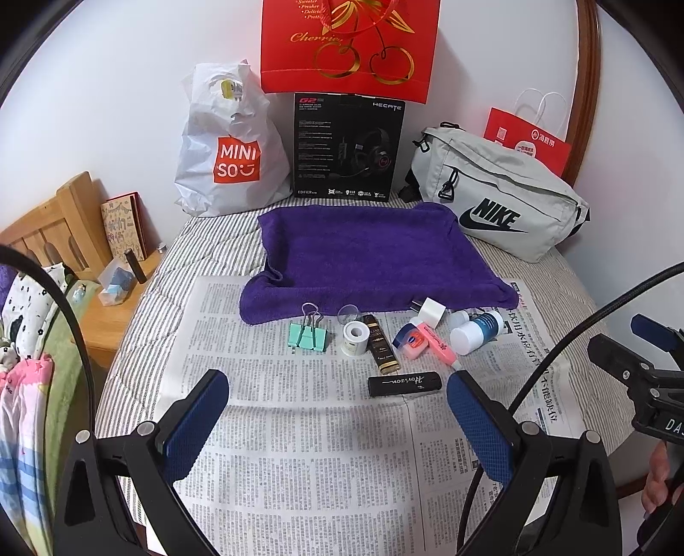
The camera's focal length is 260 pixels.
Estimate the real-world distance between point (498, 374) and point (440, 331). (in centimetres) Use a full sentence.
The distance from point (498, 374) to point (440, 331) is 9.7 centimetres.
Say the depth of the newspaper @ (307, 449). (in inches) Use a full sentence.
Measured from the camera, the newspaper @ (307, 449) is 8.4 inches away.
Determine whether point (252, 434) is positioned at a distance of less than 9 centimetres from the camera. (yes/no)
No.
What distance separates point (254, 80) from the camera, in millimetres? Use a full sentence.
Point (254, 80) has a depth from the camera of 304 millimetres.
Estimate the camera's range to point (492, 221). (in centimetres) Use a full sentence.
From the lens, point (492, 221) is about 43.2 centimetres away.
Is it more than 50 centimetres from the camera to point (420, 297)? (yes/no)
No.
